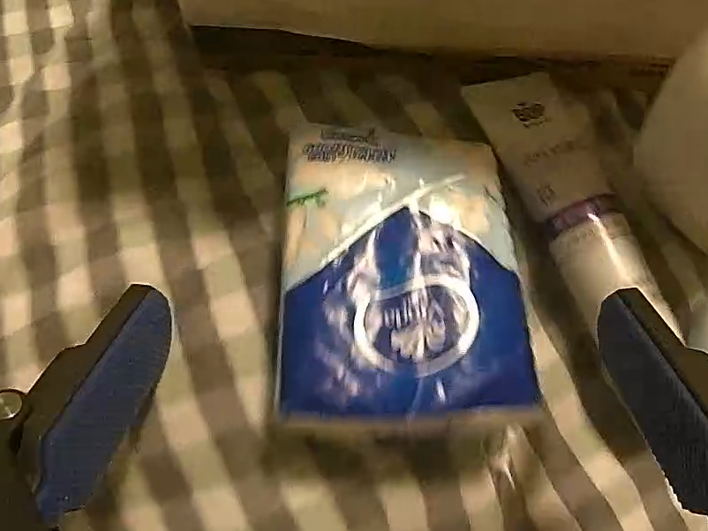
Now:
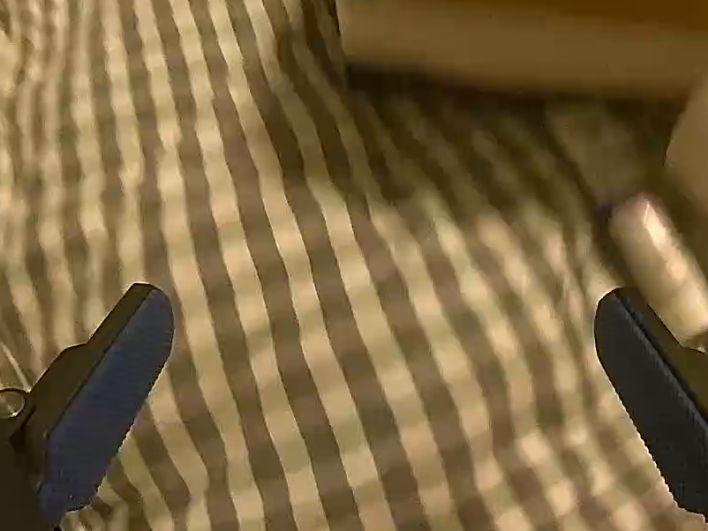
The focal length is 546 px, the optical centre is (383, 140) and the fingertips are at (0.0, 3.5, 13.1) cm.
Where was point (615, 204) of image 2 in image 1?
[561, 215]
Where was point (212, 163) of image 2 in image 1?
[6, 173]
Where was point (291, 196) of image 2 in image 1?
[85, 214]
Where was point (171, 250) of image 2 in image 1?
out of view
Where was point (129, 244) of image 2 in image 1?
out of view
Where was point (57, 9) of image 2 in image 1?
out of view
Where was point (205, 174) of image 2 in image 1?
out of view
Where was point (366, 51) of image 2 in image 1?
[203, 3]
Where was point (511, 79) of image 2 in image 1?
[415, 40]
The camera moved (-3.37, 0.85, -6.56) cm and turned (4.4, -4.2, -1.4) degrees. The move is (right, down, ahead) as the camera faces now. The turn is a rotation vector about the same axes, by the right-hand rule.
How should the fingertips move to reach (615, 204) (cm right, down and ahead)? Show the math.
In image 1: (561, 215)
Lens distortion: significant, but it mostly cancels in the depth
With the camera's turn undone = (561, 215) rotated by (-4.4, 4.2, 1.4) degrees = (607, 266)
Parallax in y = 266 − 204 = 62 px
Pixels from centre = 266 − 140 = 126 px
Depth = (focal length × move down − pixels from centre × move ahead) ÷ parallax = (546 × 0.85 − 126 × (-6.56)) ÷ 62 = (464.1 − (-826.56)) ÷ 62 = 1290.66 ÷ 62 = 20.8 cm
Right of the camera ≈ 9.5 cm
Down from the camera ≈ 2.6 cm
Offset = (right, down, depth) − fingertips = (9.5, 2.6, 20.8) − (0.0, 3.5, 13.1) = (9.5, -0.9, 7.7) cm
Between the fingers? no
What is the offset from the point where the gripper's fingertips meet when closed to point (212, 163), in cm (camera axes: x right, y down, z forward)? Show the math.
In image 1: (6, 173)
Lens distortion: too large to triangulate
Depth by eye ≈ 20.0 cm
Right of the camera ≈ -6.5 cm
Down from the camera ≈ 0.9 cm
Offset = (right, down, depth) − fingertips = (-6.5, 0.9, 20.0) − (0.0, 3.5, 13.1) = (-6.5, -2.6, 6.9) cm
Between the fingers? no
